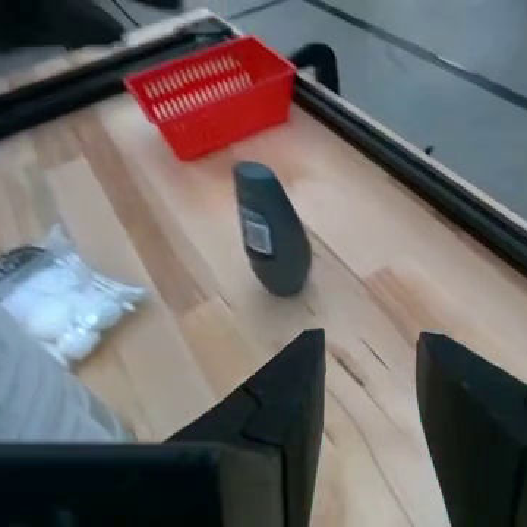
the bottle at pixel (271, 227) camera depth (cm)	30.0
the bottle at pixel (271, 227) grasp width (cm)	3.9
